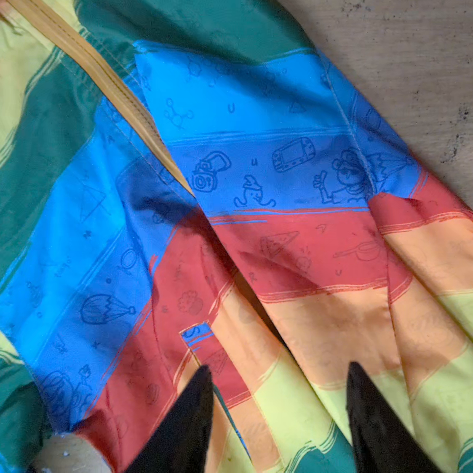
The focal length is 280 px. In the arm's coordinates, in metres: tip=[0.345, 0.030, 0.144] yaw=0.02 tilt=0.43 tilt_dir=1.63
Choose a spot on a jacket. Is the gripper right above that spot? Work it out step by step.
Jacket: pixel (169, 185)
Where the gripper would land: (273, 287)
Gap right in the picture ~ -0.082 m
Gap up in the picture ~ 0.070 m
Picture right, in the arm's axes = (cos(yaw), sin(yaw)) = (cos(0.02), sin(0.02)) = (1.000, 0.020)
Picture up, in the arm's axes = (-sin(yaw), cos(yaw)) = (-0.020, 1.000)
Move = gap right * picture right + gap up * picture up = -0.082 * (1.000, 0.020) + 0.070 * (-0.020, 1.000) = (-0.083, 0.068) m
Goal = tip + move = (0.345, 0.030) + (-0.083, 0.068) = (0.262, 0.098) m
Length of the move = sqrt((-0.083)**2 + 0.068**2) = 0.107 m
Lined up (within 0.02 m)? 0.107 >= 0.02, so no
